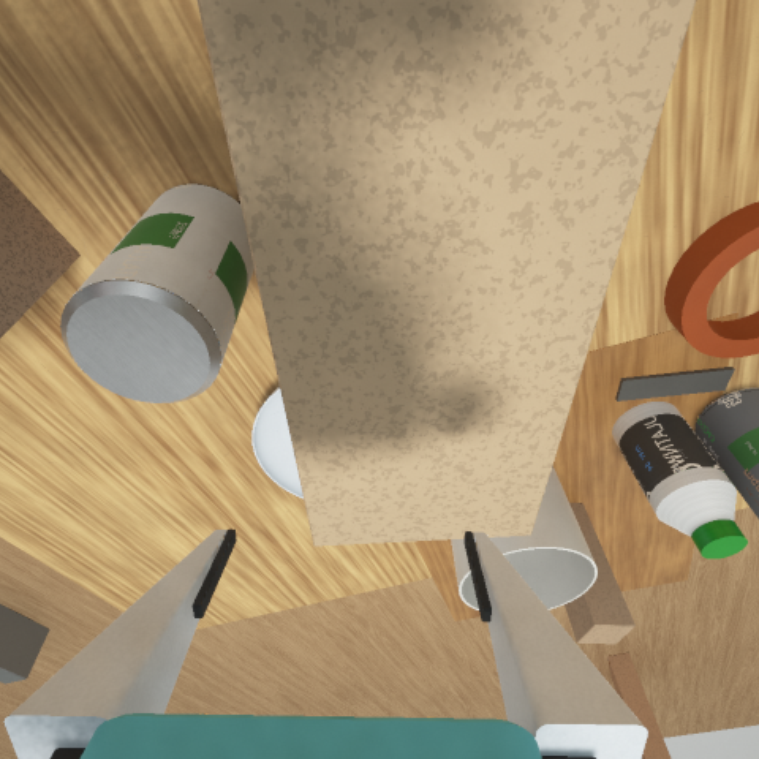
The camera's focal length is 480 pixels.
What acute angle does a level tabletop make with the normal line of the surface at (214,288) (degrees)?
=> 0
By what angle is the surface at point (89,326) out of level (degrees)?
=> 0
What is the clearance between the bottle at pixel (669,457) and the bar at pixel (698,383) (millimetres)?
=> 8
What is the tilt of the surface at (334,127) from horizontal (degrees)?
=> 0
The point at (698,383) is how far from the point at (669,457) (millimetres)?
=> 72
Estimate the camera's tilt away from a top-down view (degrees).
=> 40
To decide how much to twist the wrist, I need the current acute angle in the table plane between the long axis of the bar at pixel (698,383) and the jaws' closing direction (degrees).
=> 6
